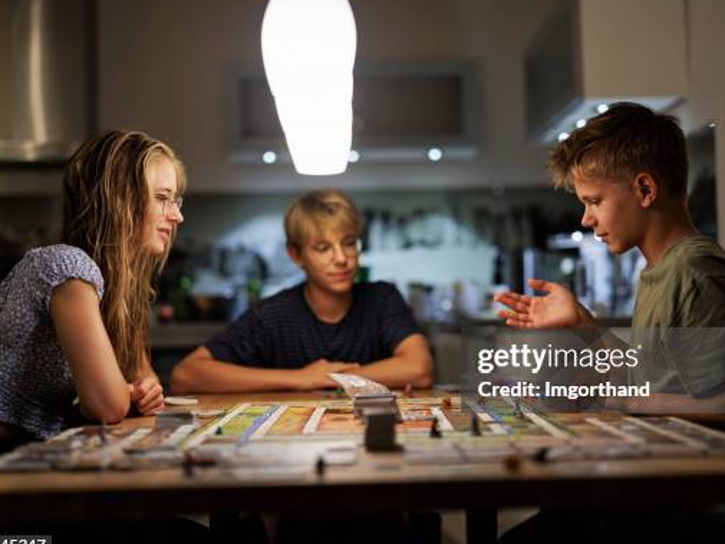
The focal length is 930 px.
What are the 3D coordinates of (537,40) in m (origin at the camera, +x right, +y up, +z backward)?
(0.76, 1.00, -4.01)

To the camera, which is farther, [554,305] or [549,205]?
[549,205]

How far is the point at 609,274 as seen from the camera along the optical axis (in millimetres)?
3728

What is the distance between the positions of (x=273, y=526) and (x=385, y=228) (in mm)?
2973

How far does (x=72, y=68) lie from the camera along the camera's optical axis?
13.7 feet

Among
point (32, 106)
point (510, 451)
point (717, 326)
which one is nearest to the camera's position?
point (510, 451)

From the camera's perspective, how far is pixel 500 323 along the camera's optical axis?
343 centimetres

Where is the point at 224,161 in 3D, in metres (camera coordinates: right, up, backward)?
(-0.63, 0.51, -4.29)

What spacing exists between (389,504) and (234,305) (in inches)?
129

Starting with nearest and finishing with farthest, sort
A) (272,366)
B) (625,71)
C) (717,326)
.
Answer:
(717,326) < (272,366) < (625,71)

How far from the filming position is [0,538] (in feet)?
4.01

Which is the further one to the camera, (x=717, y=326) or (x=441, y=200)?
(x=441, y=200)

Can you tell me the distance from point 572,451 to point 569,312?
496 millimetres

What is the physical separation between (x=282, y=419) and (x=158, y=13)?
3368 millimetres

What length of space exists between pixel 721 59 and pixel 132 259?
5.97ft

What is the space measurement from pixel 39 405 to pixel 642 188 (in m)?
1.10

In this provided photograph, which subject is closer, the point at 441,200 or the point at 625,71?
the point at 625,71

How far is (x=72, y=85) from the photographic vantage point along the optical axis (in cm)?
416

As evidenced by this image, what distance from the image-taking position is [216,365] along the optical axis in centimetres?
212

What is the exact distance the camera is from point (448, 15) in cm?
440

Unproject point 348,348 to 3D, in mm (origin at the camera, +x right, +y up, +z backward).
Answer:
(-35, -186, -2269)

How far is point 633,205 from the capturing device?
1.58m

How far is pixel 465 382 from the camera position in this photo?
1.65 metres
